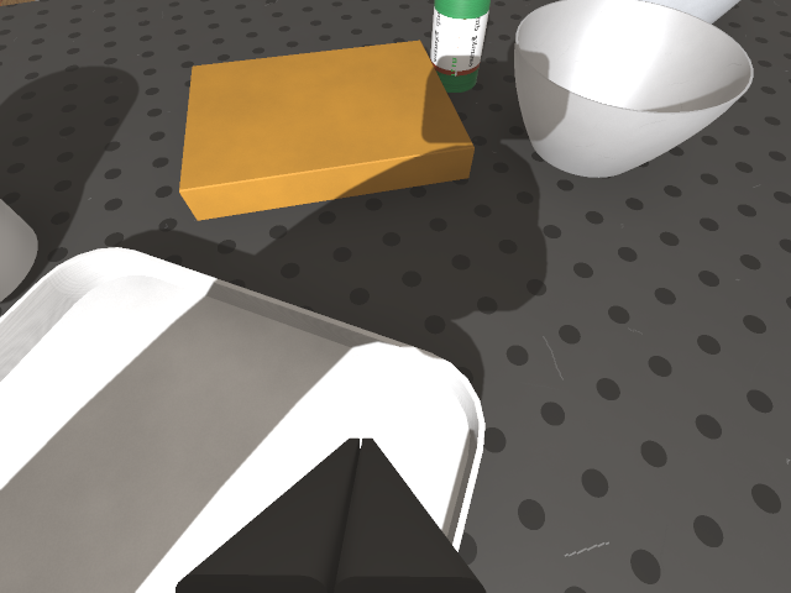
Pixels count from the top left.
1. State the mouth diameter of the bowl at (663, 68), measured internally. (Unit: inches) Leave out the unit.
5.5
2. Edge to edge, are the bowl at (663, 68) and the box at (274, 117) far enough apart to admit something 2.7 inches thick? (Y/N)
N
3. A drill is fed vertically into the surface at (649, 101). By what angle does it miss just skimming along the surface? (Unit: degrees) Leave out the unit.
29
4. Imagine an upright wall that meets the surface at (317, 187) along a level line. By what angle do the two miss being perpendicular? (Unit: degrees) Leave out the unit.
90
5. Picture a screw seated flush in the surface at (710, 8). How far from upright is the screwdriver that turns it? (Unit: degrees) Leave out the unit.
65
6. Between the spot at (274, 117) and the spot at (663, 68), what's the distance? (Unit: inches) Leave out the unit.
11.4
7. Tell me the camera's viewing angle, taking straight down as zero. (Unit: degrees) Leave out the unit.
31
